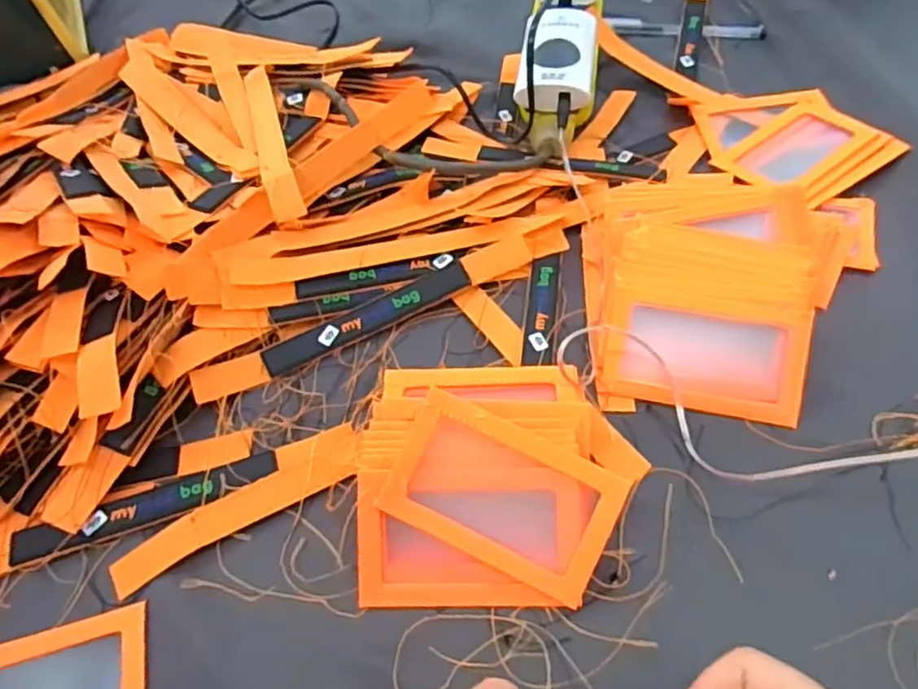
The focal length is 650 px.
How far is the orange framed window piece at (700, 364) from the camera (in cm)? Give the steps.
Endpoints: (597, 339), (808, 365)
Actual span ≈ 11.8 cm
Span in the image = √((808 − 597)² + (365 − 339)²) = 213 px
Distance from the camera = focal length × actual span ÷ span in the image = 650 × 11.8 ÷ 213 = 36.0 cm
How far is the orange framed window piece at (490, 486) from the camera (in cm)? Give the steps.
Endpoints: (399, 450), (605, 547)
Actual span ≈ 10.7 cm
Span in the image = √((605 − 399)² + (547 − 450)²) = 228 px
Distance from the camera = focal length × actual span ÷ span in the image = 650 × 10.7 ÷ 228 = 30.5 cm
